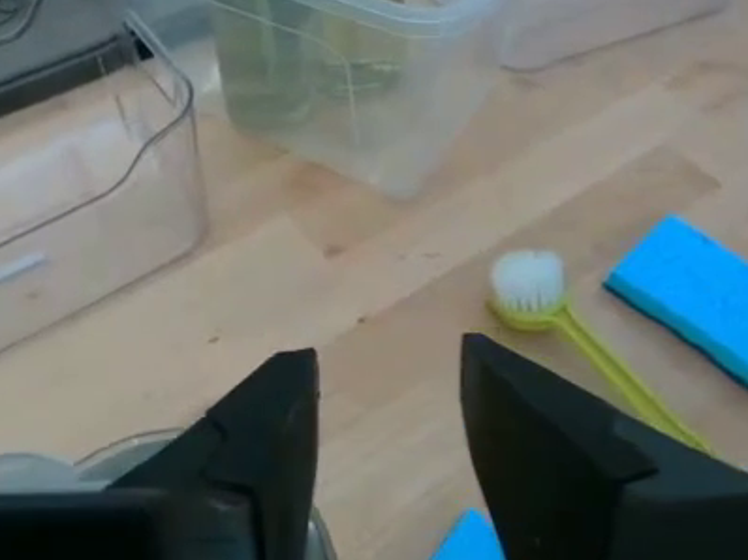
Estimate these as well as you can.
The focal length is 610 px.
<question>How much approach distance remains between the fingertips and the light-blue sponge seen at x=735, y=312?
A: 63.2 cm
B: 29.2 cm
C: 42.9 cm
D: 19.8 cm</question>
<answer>D</answer>
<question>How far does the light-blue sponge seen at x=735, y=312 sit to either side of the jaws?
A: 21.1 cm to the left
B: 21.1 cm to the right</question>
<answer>B</answer>
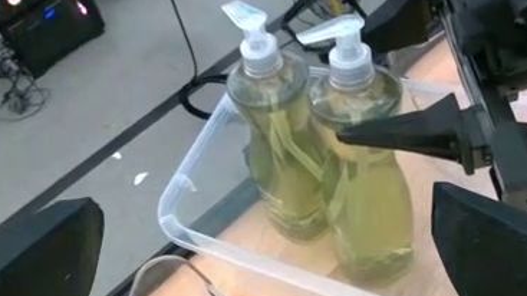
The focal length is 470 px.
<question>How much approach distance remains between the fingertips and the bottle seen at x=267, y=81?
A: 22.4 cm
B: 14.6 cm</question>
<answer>A</answer>
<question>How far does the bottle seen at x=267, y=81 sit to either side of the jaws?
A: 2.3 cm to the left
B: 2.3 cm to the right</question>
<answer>B</answer>
